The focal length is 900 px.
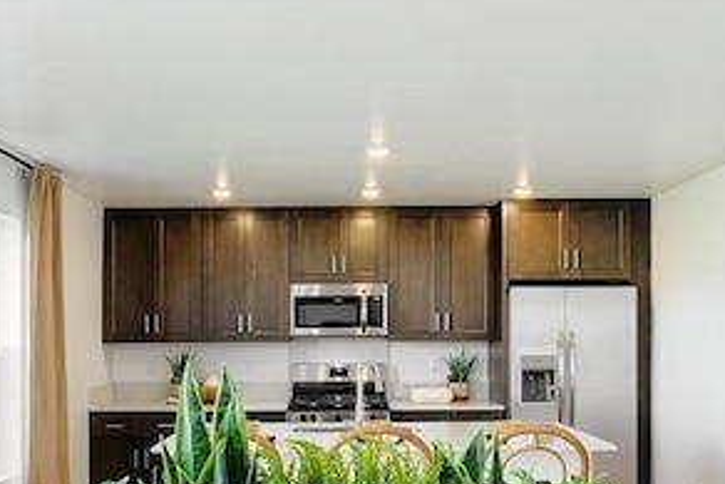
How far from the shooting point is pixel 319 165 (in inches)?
206

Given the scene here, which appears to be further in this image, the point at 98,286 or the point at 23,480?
the point at 98,286

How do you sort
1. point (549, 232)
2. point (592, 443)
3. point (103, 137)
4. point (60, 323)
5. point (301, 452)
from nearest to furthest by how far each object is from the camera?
point (301, 452), point (592, 443), point (103, 137), point (60, 323), point (549, 232)

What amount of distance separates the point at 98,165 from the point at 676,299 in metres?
3.77

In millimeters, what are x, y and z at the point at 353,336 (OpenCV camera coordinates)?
(-69, 721, 6779)

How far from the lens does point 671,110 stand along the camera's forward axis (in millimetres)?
4075

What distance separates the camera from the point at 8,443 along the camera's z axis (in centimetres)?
496

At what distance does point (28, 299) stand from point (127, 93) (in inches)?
75.9

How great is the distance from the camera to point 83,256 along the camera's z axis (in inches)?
246

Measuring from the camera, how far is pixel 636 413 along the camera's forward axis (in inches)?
247

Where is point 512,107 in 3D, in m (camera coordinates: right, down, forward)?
(0.64, -0.56, 3.99)

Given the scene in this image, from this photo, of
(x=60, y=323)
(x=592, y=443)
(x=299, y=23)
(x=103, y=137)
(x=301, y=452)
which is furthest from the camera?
(x=60, y=323)

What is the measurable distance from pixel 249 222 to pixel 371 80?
11.1ft

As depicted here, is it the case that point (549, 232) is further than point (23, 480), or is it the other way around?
point (549, 232)

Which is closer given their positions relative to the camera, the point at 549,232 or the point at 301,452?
the point at 301,452

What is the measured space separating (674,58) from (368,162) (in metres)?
2.15

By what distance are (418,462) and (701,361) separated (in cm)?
487

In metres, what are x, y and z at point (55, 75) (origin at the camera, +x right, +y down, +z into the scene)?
(-1.15, -0.61, 3.47)

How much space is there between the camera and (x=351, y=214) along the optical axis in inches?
267

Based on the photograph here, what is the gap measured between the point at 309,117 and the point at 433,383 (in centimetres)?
335

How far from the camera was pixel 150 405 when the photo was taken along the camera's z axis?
251 inches

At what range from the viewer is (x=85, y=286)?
630 cm

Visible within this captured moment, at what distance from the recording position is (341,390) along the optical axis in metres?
6.84
